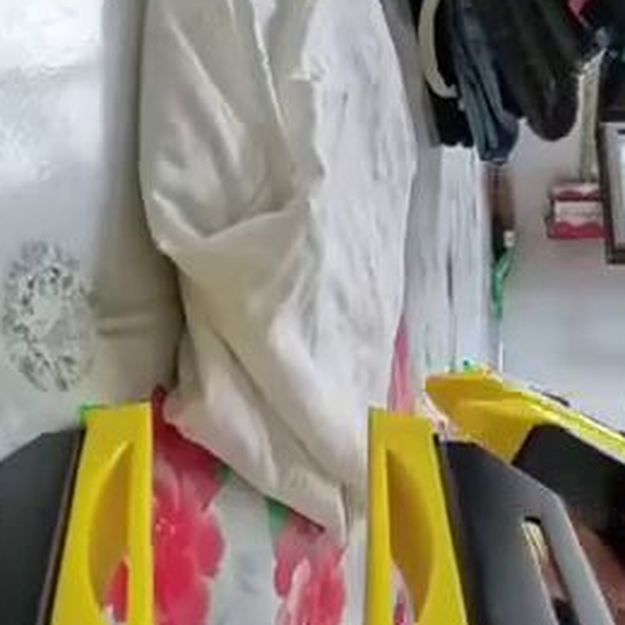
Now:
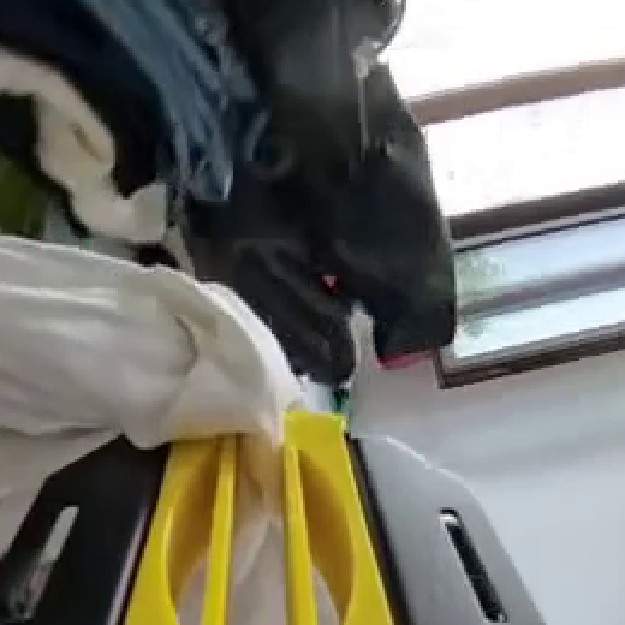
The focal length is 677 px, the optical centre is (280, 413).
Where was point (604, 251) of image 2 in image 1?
out of view
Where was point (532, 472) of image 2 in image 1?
out of view
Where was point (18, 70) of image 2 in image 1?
out of view
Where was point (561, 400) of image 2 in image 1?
out of view
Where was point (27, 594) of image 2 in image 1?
on the gripper
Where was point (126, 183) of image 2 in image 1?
out of view
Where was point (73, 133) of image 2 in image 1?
out of view
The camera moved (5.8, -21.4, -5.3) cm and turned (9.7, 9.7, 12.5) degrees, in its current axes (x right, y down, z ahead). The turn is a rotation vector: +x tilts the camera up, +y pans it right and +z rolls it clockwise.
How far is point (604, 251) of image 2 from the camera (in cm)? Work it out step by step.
Same point in image 1: out of view, so can't triangulate
Estimated depth ≈ 236.4 cm
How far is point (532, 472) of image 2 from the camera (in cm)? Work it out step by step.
Same point in image 1: out of view, so can't triangulate
Estimated depth ≈ 223.0 cm
